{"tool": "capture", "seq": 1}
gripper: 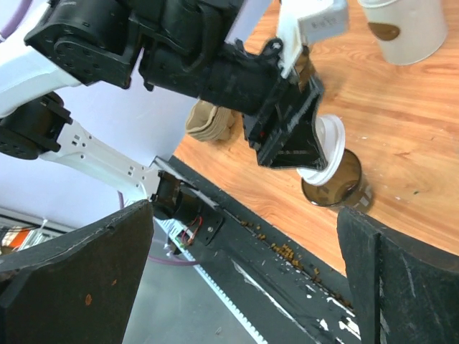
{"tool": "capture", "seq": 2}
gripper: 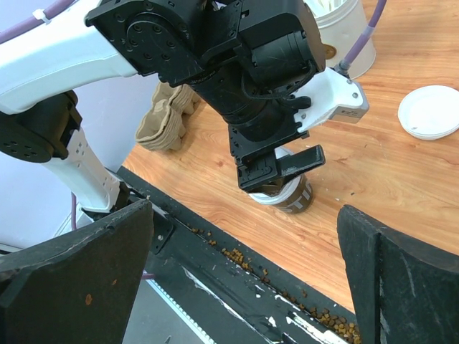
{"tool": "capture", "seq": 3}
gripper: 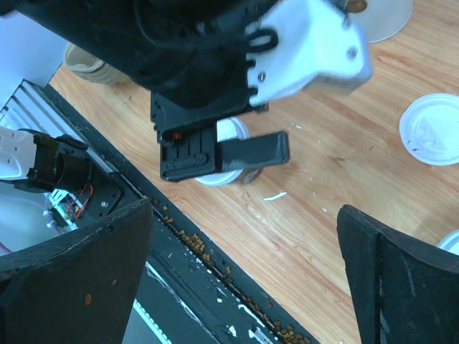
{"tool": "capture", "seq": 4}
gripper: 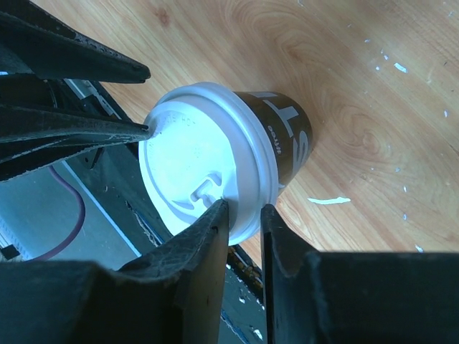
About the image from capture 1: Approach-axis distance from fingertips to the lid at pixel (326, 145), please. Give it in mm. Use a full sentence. The forward offset of the lid at pixel (326, 145) from the gripper's fingertips along the gripper's axis is 163 millimetres.
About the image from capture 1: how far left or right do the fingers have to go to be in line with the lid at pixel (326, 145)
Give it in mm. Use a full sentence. The left/right gap between the gripper fingers and the lid at pixel (326, 145) measures 84 millimetres to the right.
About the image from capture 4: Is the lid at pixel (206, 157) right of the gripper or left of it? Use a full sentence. To bring the tool in line with the lid at pixel (206, 157), nudge it left.
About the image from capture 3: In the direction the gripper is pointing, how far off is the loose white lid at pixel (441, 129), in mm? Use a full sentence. The gripper's remaining advance to be level with the loose white lid at pixel (441, 129) is 203 millimetres.
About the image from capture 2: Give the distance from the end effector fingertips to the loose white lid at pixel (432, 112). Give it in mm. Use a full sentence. The distance separating the loose white lid at pixel (432, 112) from the fingertips is 424 millimetres.
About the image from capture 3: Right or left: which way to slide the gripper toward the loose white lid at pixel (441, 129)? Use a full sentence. The loose white lid at pixel (441, 129) lies to the gripper's right.
